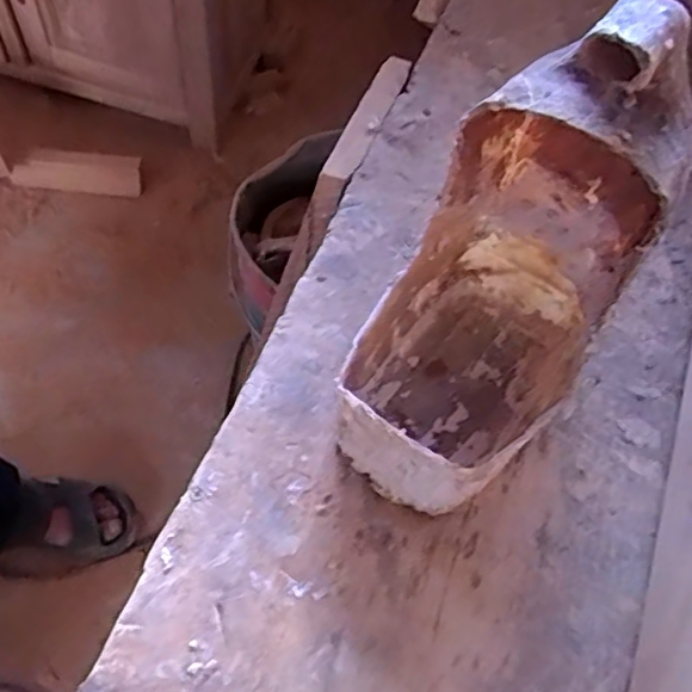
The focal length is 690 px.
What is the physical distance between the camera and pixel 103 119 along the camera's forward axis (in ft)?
4.802

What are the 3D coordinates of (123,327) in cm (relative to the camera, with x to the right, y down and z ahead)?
(-39.2, -3.2, 120.3)

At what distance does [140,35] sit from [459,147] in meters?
1.169

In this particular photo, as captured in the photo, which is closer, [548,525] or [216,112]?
[548,525]

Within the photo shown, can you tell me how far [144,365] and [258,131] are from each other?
677 millimetres

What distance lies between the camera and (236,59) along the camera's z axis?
1.484 metres

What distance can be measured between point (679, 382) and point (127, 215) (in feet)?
3.855

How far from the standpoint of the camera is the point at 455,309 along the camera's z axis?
45.0cm

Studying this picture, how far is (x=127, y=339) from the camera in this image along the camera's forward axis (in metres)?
1.191

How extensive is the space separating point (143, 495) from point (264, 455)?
2.567 ft

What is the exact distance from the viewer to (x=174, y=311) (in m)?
1.217

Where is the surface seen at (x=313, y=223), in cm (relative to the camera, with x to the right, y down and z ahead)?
(-2.4, -9.0, 50.8)

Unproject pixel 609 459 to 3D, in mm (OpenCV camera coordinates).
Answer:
(152, 66, 403)

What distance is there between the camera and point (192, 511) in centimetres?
36.7

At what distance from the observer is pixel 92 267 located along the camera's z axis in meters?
1.272

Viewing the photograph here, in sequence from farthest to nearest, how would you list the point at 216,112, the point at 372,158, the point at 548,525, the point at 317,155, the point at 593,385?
the point at 216,112 > the point at 317,155 > the point at 372,158 > the point at 593,385 > the point at 548,525

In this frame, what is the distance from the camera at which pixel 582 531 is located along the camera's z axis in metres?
0.379

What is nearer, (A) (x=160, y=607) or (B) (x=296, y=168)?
(A) (x=160, y=607)

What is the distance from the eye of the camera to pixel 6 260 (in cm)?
126.4

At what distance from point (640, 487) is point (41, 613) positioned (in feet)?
2.860

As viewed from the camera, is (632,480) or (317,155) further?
(317,155)

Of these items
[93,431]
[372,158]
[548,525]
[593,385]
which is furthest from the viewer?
[93,431]

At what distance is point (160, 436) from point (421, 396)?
2.656ft
